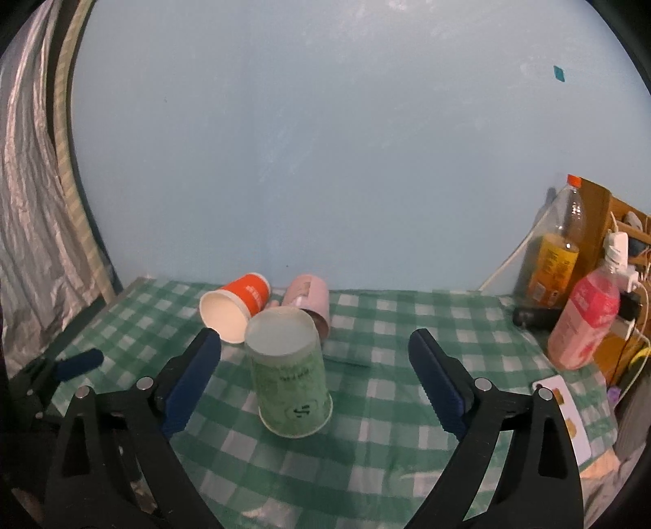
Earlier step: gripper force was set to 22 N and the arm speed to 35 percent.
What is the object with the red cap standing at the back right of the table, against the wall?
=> It is a clear plastic bottle with an orange-yellow label.
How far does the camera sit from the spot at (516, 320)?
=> 328 millimeters, roughly.
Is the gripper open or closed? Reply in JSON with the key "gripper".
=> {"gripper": "open"}
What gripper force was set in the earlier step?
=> The gripper force was set to 22 N.
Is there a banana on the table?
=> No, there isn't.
